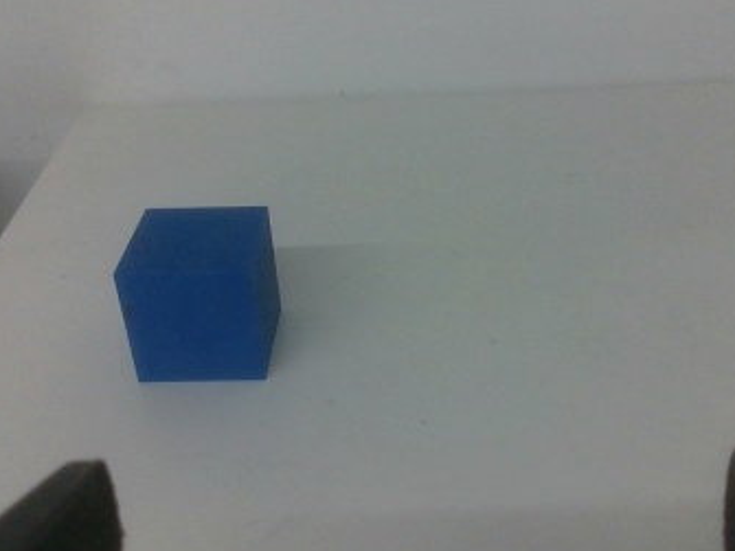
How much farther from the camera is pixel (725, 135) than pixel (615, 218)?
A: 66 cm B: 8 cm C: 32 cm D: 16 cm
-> B
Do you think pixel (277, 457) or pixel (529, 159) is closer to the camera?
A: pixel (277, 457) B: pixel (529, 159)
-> A
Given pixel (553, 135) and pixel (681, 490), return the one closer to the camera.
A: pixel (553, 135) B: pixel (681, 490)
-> B
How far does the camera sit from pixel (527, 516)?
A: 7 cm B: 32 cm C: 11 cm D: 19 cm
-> B
